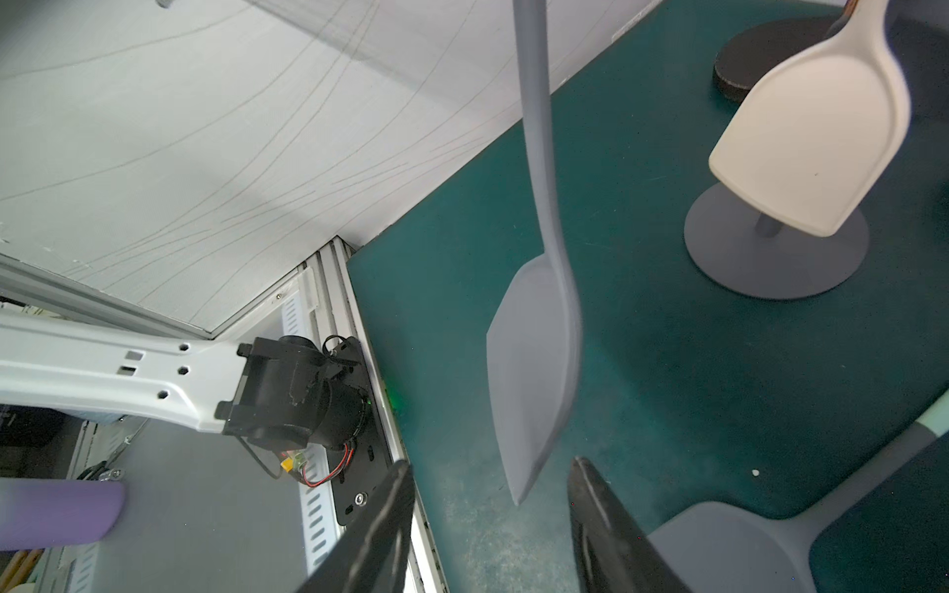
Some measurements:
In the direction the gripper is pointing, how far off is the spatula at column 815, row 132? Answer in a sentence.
Depth-wise, along the approach, the spatula at column 815, row 132 lies in front of the fingers by 162 mm.
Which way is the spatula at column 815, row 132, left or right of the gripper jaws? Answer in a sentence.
Measured against the claw, the spatula at column 815, row 132 lies right.
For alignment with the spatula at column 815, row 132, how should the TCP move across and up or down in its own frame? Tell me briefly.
Go 201 mm right and 77 mm up.
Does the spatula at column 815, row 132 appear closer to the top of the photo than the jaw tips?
Yes.
